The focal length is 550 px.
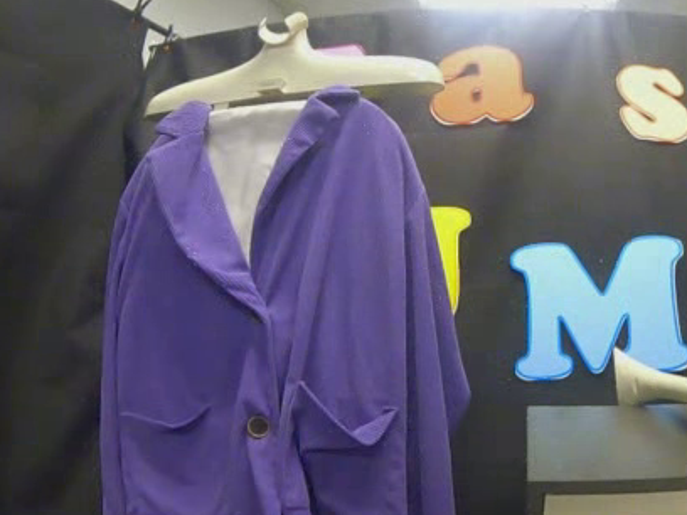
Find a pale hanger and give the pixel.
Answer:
(292, 73)

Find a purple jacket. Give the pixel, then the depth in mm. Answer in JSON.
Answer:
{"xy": [283, 350], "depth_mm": 497}

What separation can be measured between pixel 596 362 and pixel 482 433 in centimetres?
26.2

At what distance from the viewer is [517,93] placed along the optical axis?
43.06 inches

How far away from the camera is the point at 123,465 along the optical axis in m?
0.523

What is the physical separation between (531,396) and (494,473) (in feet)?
0.598

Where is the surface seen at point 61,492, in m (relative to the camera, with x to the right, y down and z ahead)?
(-0.590, 0.499, 0.900)

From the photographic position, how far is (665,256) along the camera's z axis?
0.922m

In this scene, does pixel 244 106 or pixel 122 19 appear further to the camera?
pixel 122 19

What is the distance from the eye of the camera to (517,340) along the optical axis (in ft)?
3.178

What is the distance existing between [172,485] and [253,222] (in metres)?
0.316

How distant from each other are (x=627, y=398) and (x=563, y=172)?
579 millimetres

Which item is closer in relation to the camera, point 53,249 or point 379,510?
point 379,510

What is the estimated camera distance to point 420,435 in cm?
47.6

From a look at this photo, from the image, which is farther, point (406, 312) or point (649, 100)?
point (649, 100)

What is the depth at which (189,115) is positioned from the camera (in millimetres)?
608

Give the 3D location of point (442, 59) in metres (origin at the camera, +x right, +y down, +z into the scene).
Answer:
(0.199, -0.512, 1.153)

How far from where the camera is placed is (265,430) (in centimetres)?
47.6

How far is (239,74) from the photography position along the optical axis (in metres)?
0.639
